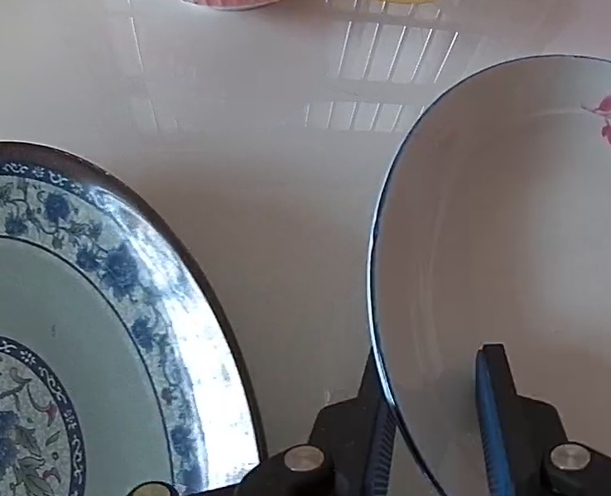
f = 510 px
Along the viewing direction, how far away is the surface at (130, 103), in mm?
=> 199 mm, roughly.
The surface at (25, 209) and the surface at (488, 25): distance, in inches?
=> roughly 9.2 in
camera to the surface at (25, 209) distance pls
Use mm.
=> Roughly 155 mm.
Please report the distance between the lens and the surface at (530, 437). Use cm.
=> The depth is 8.0 cm.
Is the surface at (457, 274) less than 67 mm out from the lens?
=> No.
